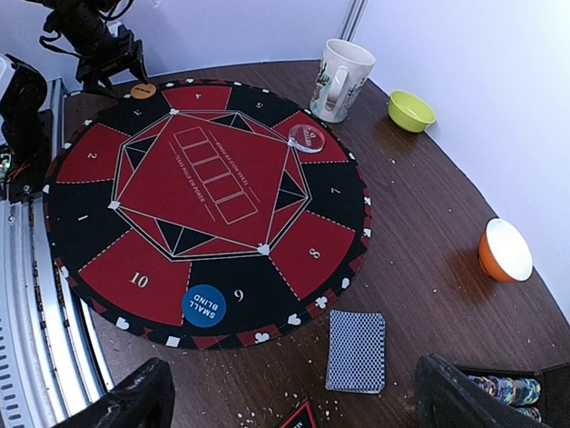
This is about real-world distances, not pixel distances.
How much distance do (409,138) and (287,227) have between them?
375 millimetres

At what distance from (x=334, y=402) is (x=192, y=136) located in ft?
1.35

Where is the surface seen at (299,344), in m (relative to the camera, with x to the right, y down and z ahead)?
(0.016, 0.142, 0.316)

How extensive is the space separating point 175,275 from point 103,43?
344mm

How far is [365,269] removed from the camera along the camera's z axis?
391 mm

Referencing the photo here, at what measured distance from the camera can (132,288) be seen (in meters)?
0.30

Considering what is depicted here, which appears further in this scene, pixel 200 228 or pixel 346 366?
pixel 200 228

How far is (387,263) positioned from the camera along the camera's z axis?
1.326ft

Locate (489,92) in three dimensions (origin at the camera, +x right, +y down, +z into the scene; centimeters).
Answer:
(40.9, -24.3, 49.0)

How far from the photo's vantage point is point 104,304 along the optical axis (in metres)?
0.28

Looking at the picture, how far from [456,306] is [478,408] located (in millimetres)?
400

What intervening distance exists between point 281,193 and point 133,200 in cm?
20.2

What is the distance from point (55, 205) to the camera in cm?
32.8

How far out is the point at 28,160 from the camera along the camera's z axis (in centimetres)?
34.2

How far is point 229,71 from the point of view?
594 millimetres

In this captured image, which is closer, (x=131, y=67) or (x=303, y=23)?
(x=131, y=67)

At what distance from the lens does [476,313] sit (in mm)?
388

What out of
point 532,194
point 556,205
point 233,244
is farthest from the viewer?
point 532,194

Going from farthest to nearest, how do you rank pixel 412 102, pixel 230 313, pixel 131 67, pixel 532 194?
pixel 412 102 → pixel 532 194 → pixel 131 67 → pixel 230 313

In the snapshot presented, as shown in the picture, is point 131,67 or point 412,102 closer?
point 131,67

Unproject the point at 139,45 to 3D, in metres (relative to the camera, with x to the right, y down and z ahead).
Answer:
(-0.237, -0.271, 0.410)

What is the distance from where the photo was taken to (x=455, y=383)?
0.07 meters

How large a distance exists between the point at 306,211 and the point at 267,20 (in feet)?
1.66
